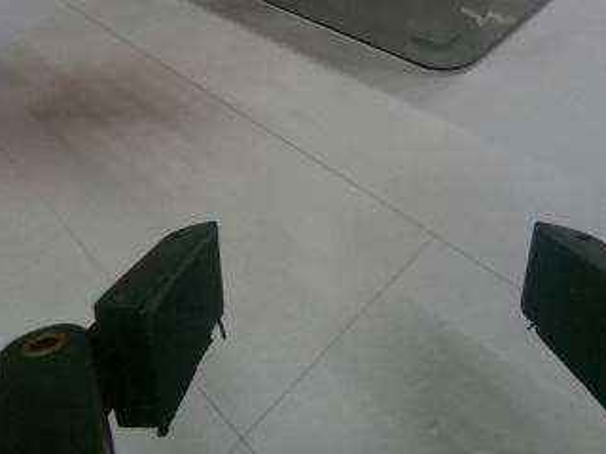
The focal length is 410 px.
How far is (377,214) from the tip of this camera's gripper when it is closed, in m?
0.049

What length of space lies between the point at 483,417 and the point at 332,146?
0.394 ft

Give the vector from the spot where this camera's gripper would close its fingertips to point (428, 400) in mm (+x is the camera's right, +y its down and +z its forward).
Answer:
(19, 44, 5)

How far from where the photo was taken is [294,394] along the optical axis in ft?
0.406

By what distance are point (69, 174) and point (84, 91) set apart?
65 millimetres

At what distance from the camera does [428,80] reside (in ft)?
0.657

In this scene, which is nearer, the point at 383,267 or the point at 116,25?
the point at 383,267

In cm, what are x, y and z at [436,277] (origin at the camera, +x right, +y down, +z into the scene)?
(4.6, 1.7, 13.9)

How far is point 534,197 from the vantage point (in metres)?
0.152

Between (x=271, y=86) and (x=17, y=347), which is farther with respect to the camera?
(x=271, y=86)

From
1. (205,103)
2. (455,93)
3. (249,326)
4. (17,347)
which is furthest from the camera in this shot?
(205,103)

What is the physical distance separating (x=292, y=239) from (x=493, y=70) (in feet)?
0.445

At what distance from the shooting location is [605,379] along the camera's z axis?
7.0cm

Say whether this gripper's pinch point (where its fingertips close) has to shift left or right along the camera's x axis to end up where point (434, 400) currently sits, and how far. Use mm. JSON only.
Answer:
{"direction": "right", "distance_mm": 21}

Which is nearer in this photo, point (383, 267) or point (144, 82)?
point (383, 267)

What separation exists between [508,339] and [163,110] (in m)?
0.188

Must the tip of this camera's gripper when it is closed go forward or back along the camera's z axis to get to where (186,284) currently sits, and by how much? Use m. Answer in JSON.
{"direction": "back", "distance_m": 0.033}

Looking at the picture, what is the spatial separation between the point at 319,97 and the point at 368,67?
0.034 meters

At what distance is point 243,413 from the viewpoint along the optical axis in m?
0.123

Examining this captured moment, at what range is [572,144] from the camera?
16.5 centimetres

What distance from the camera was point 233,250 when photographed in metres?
0.158

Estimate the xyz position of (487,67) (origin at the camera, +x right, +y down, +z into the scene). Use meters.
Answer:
(0.094, -0.081, 0.201)

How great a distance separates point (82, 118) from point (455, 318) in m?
0.205

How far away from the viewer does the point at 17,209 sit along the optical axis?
18.8 cm

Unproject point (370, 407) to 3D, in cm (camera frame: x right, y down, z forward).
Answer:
(2.0, 5.2, 11.8)

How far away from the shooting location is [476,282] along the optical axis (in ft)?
0.443

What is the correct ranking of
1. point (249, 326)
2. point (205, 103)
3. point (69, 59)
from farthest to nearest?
point (69, 59), point (205, 103), point (249, 326)
